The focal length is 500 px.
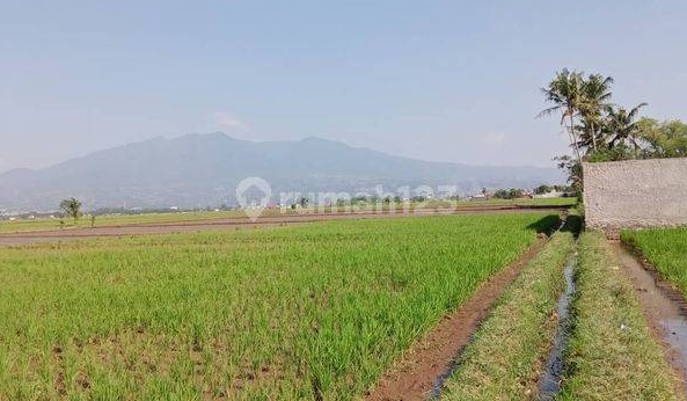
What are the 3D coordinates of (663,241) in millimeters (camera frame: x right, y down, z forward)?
(6768, 874, 10610)

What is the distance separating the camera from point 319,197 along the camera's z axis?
3121 inches

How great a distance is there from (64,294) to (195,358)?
4.41m

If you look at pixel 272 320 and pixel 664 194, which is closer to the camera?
pixel 272 320

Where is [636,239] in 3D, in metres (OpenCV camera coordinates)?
(6.90, 0.92, 11.80)

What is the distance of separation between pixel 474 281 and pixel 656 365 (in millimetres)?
3732

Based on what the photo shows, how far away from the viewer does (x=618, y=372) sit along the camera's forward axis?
3.55 m

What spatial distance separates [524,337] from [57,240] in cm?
2628

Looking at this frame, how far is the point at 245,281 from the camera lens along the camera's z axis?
8.73m

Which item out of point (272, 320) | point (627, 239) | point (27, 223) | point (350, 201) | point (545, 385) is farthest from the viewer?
point (350, 201)

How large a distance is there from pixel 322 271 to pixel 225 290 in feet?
6.47

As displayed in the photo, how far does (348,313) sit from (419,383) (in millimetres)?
1635

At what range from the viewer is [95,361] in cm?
444

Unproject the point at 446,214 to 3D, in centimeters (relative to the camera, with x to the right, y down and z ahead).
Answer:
(713, 101, 3471)

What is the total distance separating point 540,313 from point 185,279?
5.98m

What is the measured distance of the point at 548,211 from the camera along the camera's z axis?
31.8 m

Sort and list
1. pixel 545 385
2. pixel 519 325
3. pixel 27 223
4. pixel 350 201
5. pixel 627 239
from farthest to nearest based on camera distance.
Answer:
pixel 350 201, pixel 27 223, pixel 627 239, pixel 519 325, pixel 545 385

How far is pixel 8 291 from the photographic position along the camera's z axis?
8.65m

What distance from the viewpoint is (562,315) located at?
5.80 m

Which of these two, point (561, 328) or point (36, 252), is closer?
point (561, 328)

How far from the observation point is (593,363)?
3780 millimetres

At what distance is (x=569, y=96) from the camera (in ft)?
104

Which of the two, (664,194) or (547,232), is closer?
(664,194)
